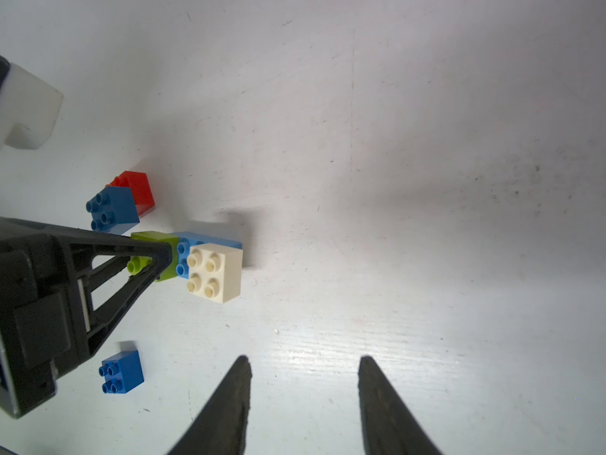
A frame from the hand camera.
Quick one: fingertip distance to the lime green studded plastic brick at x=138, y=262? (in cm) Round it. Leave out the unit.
15
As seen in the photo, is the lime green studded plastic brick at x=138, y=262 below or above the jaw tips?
above
